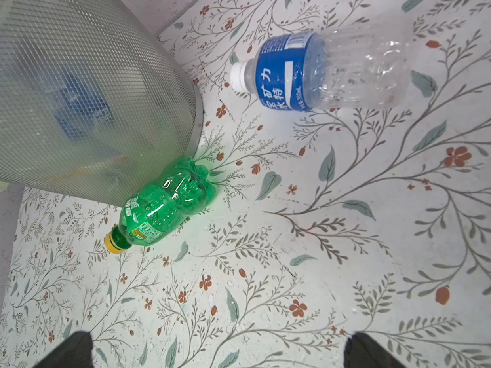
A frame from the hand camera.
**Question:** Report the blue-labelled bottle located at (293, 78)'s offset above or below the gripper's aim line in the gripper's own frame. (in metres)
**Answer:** Up by 0.072 m

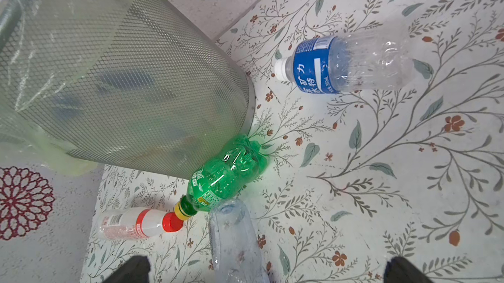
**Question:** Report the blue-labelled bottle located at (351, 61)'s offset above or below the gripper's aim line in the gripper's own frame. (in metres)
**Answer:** Up by 0.032 m

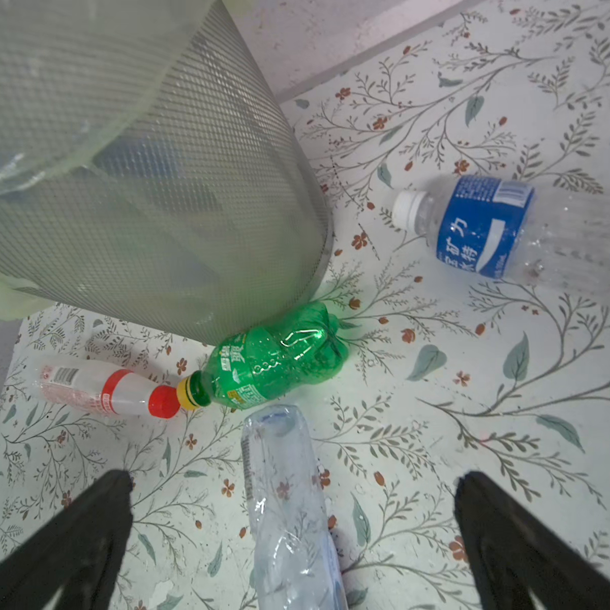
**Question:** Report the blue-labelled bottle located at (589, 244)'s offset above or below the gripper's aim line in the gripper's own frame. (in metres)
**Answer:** Up by 0.027 m

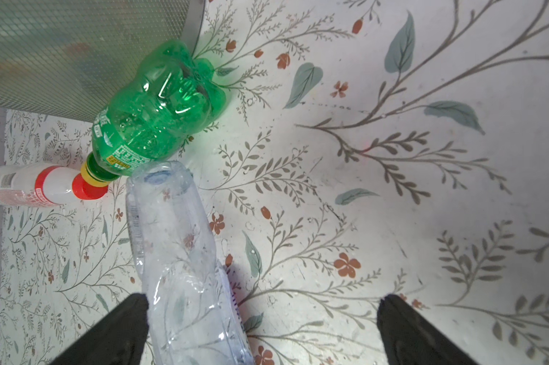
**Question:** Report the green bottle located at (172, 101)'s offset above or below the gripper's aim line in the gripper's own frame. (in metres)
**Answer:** Up by 0.053 m

